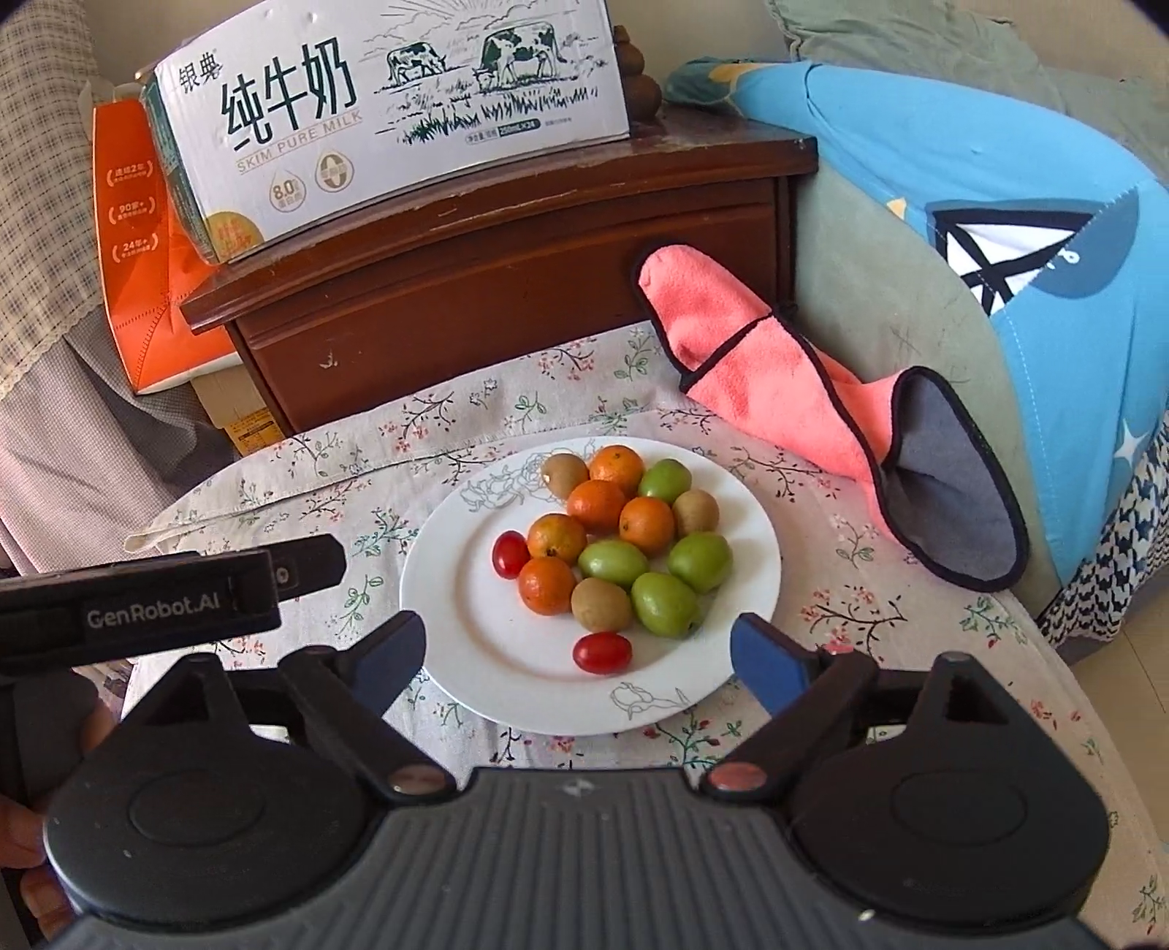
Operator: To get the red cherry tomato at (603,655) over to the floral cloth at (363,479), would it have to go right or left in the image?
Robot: left
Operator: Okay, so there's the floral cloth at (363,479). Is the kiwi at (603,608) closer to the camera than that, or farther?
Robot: closer
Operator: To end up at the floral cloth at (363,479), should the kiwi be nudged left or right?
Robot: left
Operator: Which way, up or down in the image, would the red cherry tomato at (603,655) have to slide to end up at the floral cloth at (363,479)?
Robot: up
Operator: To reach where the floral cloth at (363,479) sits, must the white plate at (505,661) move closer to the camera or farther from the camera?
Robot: farther
